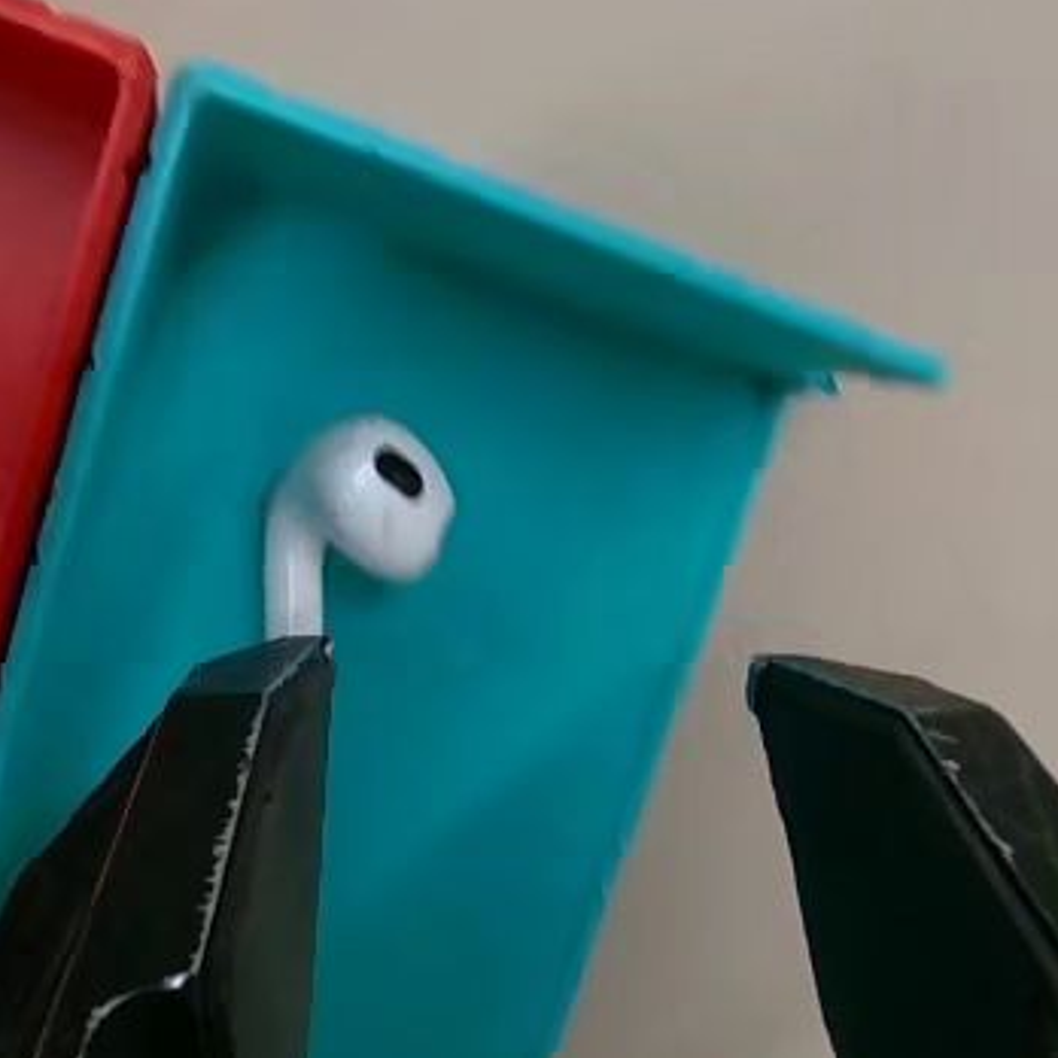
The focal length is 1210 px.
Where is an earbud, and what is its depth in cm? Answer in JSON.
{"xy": [345, 509], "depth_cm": 12.1}
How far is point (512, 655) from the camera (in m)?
0.14
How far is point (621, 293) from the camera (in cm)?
12.1
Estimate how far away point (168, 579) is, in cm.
12.5
